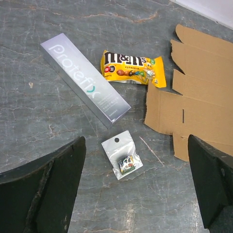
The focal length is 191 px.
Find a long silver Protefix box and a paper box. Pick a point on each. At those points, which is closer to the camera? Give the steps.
Long silver Protefix box: pixel (84, 80), depth ≈ 30.0 cm
Paper box: pixel (213, 107), depth ≈ 42.3 cm
Compare the depths: 30.0 < 42.3
Answer: long silver Protefix box
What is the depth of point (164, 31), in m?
0.442
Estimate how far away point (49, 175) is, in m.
0.088
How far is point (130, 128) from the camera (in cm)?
34.2
